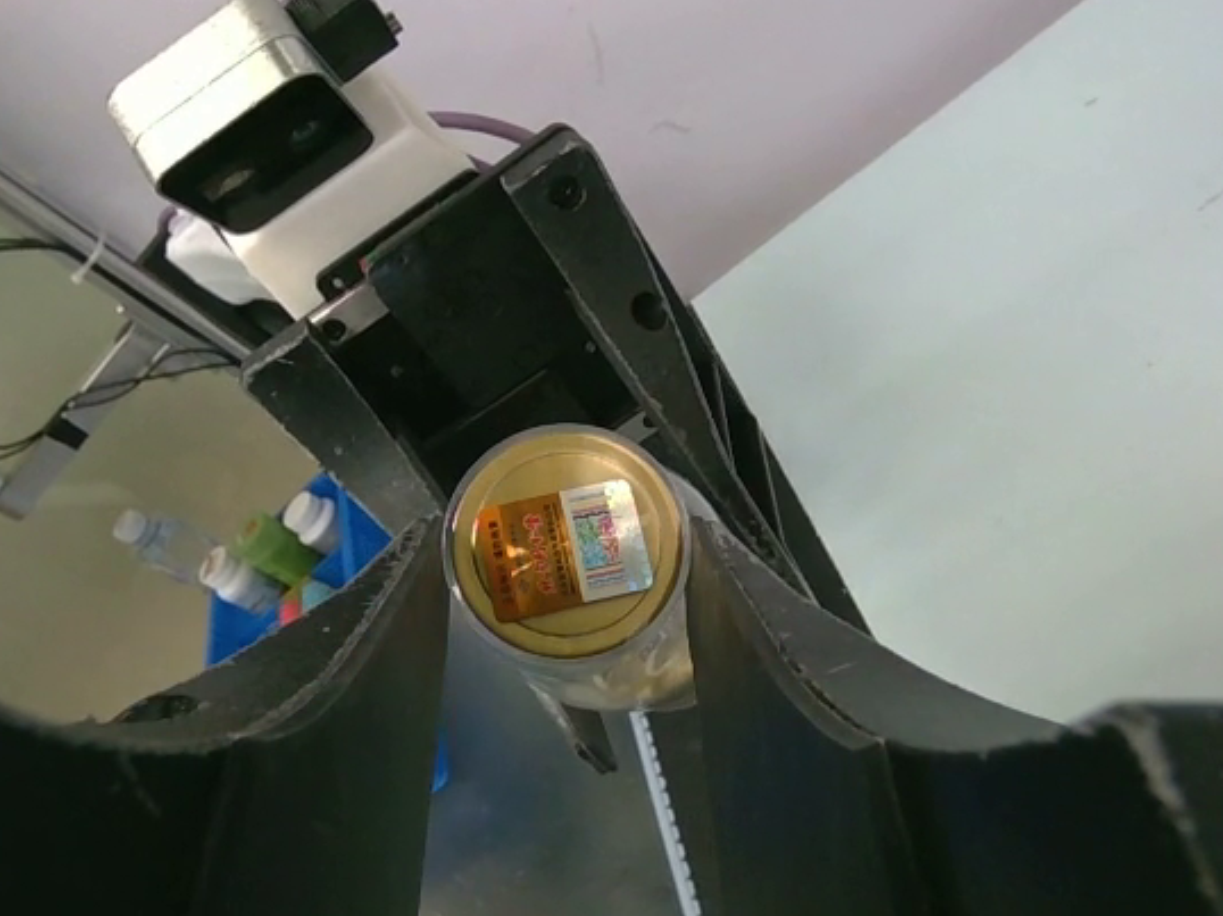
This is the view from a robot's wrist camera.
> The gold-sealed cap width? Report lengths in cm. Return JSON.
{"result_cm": 3.7}
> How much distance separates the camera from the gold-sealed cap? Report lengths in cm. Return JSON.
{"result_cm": 14.4}
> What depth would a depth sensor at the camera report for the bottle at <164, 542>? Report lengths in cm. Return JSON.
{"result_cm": 92.5}
